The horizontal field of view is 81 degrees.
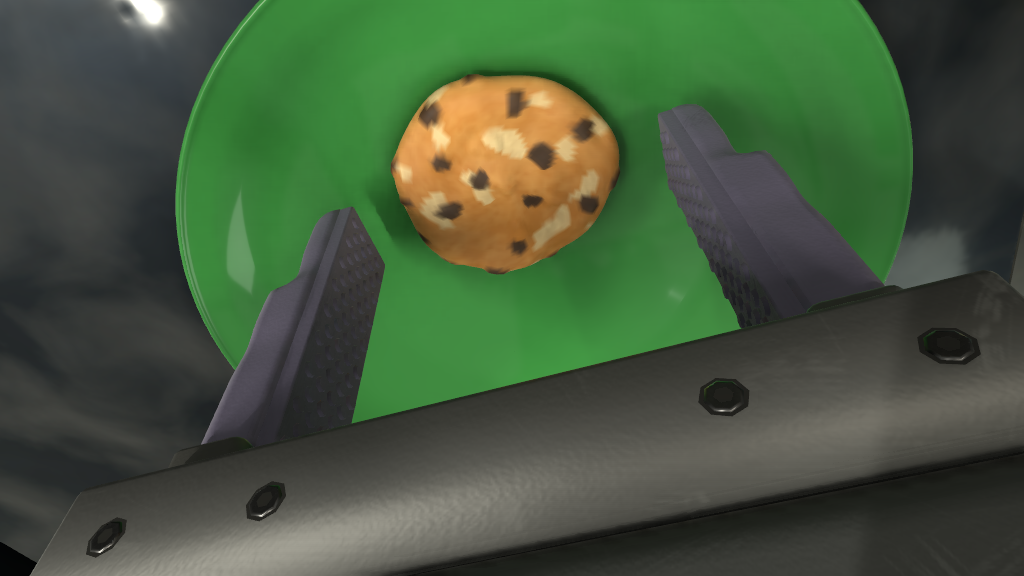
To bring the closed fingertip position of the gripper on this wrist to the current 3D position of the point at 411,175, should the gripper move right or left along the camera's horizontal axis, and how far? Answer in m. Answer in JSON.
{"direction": "left", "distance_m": 0.026}

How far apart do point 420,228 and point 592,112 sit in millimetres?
55

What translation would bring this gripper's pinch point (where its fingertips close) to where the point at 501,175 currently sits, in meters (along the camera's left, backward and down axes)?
(0.002, -0.004, -0.005)

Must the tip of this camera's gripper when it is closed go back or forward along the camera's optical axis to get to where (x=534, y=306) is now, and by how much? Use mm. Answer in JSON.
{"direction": "forward", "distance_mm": 42}

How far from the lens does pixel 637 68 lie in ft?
0.480

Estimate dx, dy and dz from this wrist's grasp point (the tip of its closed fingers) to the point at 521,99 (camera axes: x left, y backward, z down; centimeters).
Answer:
(-0.3, 0.8, -2.1)

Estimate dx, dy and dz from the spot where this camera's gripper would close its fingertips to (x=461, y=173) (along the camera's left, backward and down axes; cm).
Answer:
(1.3, -0.4, -0.6)

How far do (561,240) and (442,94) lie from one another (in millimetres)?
53

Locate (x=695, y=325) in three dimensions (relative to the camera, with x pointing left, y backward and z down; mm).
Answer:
(-61, -200, 13)

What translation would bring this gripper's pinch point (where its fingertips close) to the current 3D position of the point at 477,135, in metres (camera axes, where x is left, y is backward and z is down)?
(0.008, 0.003, -0.014)

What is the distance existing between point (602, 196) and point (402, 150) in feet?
0.178

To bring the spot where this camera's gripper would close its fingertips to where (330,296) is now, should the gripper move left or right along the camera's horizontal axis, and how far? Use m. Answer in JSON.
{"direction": "left", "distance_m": 0.038}

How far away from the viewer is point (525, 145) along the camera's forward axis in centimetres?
15.0

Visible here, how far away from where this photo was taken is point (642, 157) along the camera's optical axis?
16.3cm

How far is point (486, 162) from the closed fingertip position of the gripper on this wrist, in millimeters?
11

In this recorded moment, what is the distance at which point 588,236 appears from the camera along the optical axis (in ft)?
0.583

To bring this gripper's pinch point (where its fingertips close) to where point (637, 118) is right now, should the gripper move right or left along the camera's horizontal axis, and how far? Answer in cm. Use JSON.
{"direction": "right", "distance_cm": 3.3}

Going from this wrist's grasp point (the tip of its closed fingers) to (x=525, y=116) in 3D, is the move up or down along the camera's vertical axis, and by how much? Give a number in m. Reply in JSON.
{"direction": "up", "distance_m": 0.018}

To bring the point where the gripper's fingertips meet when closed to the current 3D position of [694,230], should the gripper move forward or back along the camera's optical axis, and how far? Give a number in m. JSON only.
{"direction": "back", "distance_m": 0.020}

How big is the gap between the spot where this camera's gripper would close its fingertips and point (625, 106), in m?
0.037
